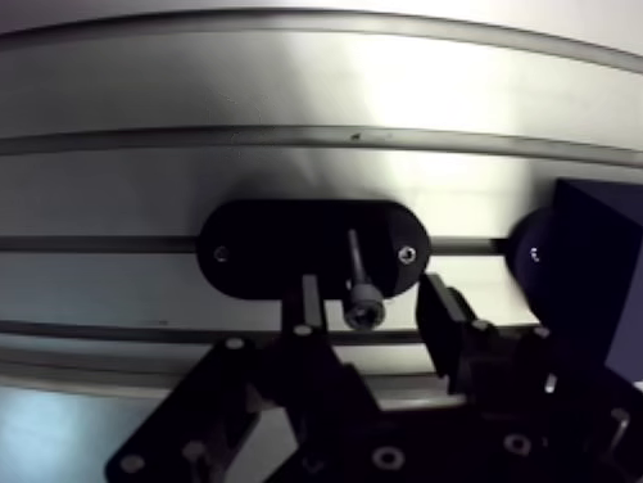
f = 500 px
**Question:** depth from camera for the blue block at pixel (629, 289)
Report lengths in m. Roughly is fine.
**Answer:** It's about 0.17 metres away.

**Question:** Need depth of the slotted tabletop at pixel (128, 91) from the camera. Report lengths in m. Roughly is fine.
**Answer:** 0.19 metres or so.

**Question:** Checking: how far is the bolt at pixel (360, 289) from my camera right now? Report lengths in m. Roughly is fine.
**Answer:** Somewhere near 0.18 metres.

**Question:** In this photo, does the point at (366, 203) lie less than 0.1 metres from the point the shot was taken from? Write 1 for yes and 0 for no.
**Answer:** 0

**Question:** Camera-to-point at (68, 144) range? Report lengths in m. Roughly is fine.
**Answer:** Roughly 0.20 metres.

